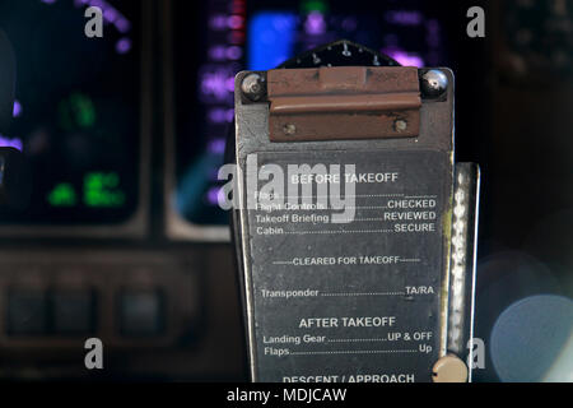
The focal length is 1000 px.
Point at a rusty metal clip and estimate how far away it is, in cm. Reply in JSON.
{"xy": [344, 103], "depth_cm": 36.6}
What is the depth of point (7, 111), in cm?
37.3
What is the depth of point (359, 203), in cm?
37.4
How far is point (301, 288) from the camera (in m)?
0.374
